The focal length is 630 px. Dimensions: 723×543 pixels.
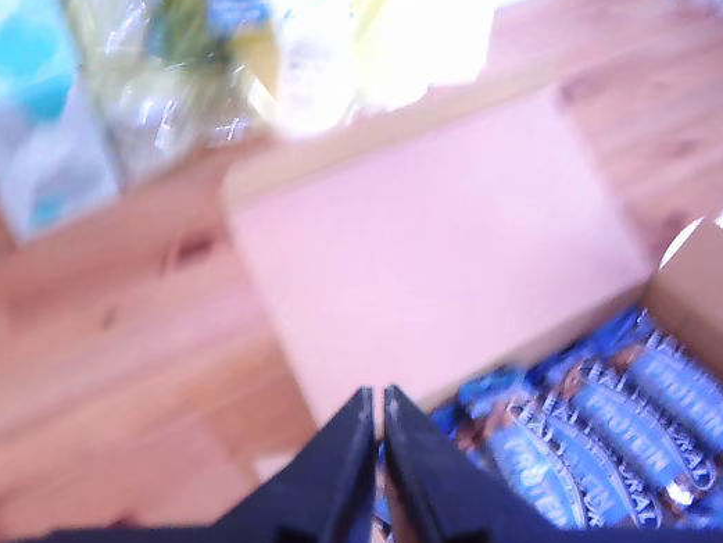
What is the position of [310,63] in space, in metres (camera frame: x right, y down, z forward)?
(-0.049, -0.197, 0.594)

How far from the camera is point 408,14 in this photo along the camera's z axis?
62.4 cm

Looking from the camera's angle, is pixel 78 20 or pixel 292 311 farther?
pixel 78 20

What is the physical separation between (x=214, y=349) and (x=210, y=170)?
0.760 ft

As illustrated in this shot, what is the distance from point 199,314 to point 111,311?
7.5cm

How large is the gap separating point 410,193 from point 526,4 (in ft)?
2.044

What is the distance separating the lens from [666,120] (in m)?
0.668

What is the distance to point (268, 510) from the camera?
0.273 feet

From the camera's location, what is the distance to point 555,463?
1.080 feet

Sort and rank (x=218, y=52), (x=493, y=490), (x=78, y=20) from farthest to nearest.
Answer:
(x=218, y=52), (x=78, y=20), (x=493, y=490)

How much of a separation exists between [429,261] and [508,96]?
126 millimetres

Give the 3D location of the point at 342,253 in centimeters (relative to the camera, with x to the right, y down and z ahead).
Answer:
(-1.1, -1.0, 35.8)

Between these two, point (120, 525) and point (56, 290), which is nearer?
point (120, 525)

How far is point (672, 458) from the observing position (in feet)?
1.144

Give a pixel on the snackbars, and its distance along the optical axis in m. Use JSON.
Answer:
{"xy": [625, 438], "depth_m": 0.359}

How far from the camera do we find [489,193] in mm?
390

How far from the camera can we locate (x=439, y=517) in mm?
82

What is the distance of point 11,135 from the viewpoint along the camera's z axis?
1.700ft
